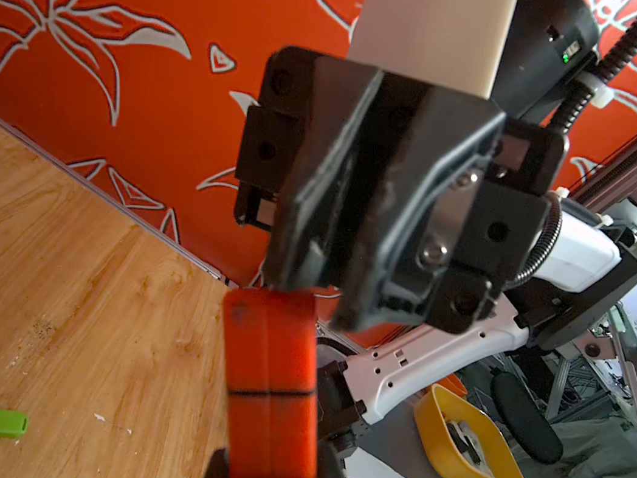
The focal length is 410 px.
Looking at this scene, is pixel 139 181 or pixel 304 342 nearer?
pixel 304 342

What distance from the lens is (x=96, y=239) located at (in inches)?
21.21

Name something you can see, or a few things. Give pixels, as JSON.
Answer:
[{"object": "orange usb drive", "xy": [271, 405]}]

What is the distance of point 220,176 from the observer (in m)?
0.686

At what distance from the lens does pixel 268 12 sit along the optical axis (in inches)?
22.61

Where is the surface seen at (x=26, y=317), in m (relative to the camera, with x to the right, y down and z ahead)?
(-0.309, 0.077, 0.401)

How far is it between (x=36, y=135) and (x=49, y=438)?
49.2cm

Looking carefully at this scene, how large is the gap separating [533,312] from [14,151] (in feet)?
2.215

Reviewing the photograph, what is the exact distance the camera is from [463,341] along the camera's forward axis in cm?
46.8

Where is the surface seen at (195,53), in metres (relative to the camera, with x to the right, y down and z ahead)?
(-0.186, -0.261, 0.593)

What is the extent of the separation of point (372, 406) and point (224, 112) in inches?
17.80

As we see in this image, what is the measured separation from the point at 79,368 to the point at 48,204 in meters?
0.230

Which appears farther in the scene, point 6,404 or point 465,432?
point 465,432

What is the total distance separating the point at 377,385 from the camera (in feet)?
1.573

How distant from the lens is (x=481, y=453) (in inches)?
35.73

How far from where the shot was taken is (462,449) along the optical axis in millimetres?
859

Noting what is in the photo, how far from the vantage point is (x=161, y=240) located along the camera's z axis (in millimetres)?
643
